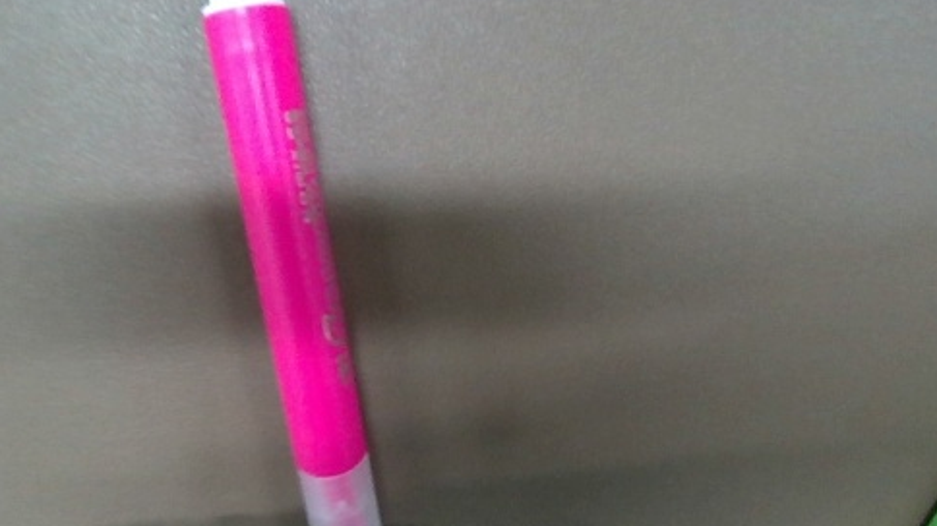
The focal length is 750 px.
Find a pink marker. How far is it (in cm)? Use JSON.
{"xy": [250, 35], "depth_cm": 13.3}
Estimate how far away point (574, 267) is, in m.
0.16
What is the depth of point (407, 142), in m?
0.15
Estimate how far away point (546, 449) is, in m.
0.17
